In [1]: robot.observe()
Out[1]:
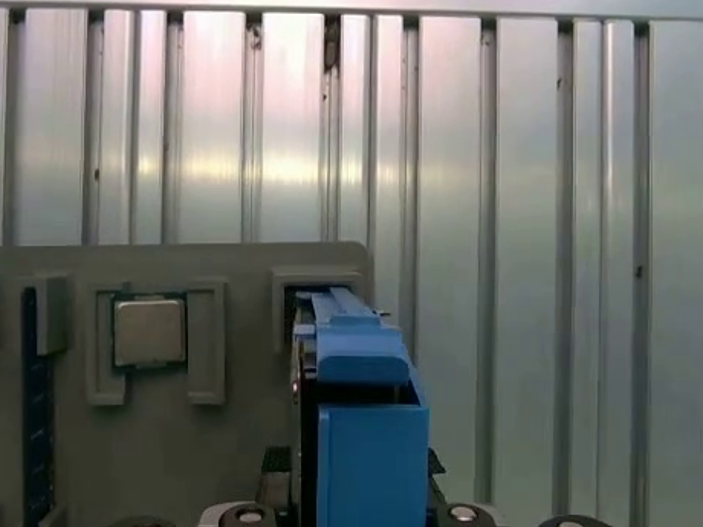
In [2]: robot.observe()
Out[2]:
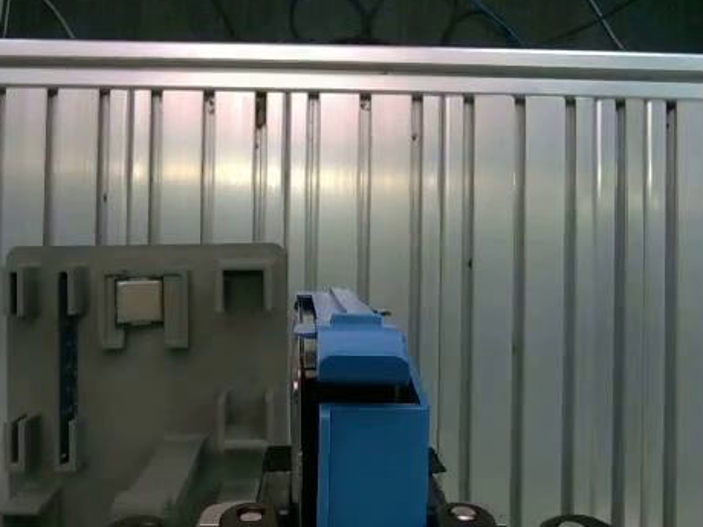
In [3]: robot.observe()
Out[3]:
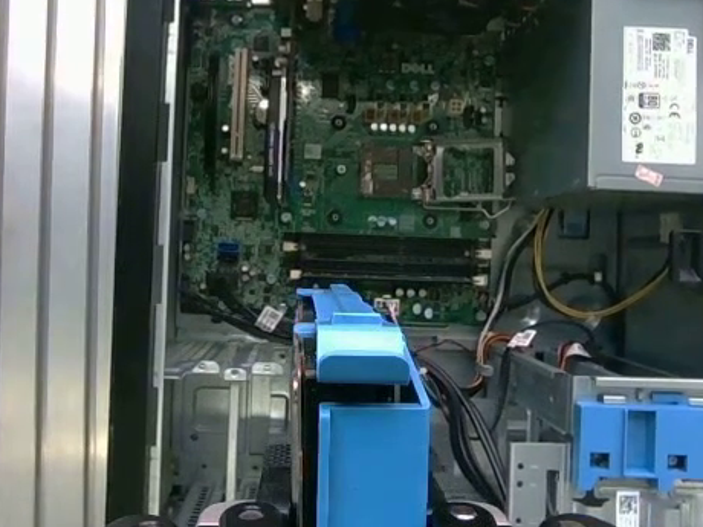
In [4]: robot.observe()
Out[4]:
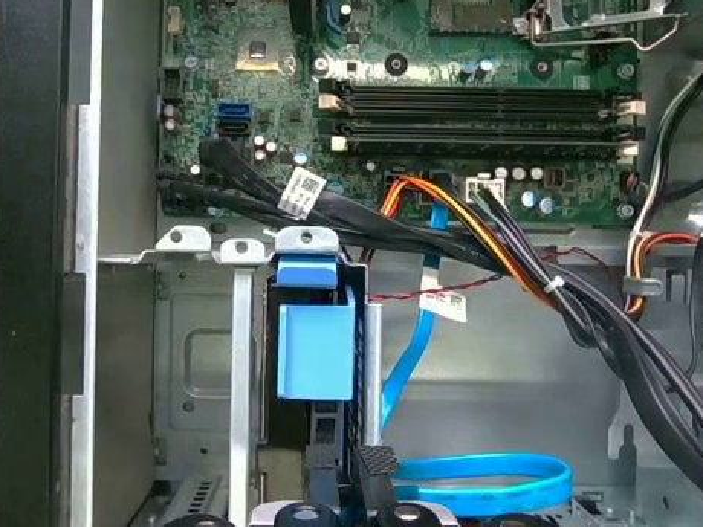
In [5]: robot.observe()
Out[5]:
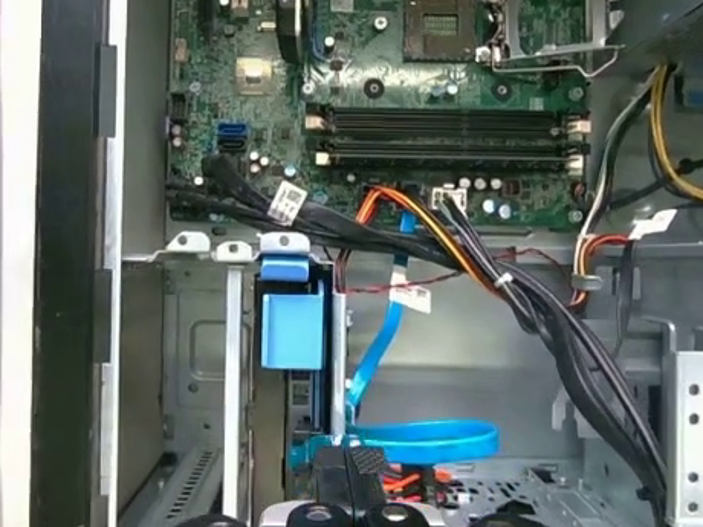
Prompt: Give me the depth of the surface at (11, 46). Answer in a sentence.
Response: Looking through the camera, the surface at (11, 46) is about 14.1 inches away.

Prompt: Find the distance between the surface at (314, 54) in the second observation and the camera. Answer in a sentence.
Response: The estimated depth of the surface at (314, 54) in the second observation from the camera is 18.1 inches.

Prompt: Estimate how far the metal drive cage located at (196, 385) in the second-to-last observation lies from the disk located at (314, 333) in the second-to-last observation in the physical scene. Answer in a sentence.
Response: The distance of the disk located at (314, 333) in the second-to-last observation from the metal drive cage located at (196, 385) in the second-to-last observation is about 6.8 inches.

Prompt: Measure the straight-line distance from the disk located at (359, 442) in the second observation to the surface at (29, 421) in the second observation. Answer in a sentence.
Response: distance from the disk located at (359, 442) in the second observation to the surface at (29, 421) in the second observation is roughly 15.5 inches

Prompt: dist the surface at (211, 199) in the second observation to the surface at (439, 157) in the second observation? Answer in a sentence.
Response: Going straight from the surface at (211, 199) in the second observation to the surface at (439, 157) in the second observation covers 7.0 inches.

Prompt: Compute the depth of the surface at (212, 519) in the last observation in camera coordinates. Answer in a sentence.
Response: The camera is separated from the surface at (212, 519) in the last observation by 4.3 inches.

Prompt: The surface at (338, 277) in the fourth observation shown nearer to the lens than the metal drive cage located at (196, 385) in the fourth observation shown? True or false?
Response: true

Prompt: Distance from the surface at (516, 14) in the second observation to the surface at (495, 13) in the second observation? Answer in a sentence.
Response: From the surface at (495, 13) in the second observation to the surface at (516, 14) in the second observation it is 1.8 inches.

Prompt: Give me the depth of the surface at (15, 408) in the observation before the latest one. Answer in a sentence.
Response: In camera coordinates, the surface at (15, 408) in the observation before the latest one has a depth of 5.8 inches.

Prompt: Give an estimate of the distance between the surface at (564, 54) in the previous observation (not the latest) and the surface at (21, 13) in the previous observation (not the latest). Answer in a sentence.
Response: In the real scene, the surface at (564, 54) in the previous observation (not the latest) and the surface at (21, 13) in the previous observation (not the latest) are separated by 10.3 inches, point to point.

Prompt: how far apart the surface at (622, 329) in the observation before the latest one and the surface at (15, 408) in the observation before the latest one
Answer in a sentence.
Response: The distance of the surface at (622, 329) in the observation before the latest one from the surface at (15, 408) in the observation before the latest one is about 8.4 inches.

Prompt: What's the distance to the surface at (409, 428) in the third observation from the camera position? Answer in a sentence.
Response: In camera coordinates, the surface at (409, 428) in the third observation has a depth of 4.4 inches.

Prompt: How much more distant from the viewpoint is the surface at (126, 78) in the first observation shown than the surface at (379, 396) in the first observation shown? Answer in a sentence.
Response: Relative to the camera, the surface at (126, 78) in the first observation shown is deeper than the surface at (379, 396) in the first observation shown by 6.8 inches.

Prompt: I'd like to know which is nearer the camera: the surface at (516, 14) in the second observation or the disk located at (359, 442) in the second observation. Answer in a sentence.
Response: In the depth comparison of the surface at (516, 14) in the second observation and the disk located at (359, 442) in the second observation, the closer one is the disk located at (359, 442) in the second observation.

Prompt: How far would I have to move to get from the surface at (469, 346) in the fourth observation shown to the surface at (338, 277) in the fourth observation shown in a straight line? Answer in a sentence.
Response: Measured in 3D, the distance from the surface at (469, 346) in the fourth observation shown to the surface at (338, 277) in the fourth observation shown is 6.9 inches.

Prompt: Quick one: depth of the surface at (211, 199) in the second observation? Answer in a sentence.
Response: Seen from the camera, the surface at (211, 199) in the second observation lies at a depth of 18.0 inches.

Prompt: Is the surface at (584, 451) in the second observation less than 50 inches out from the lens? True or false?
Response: true

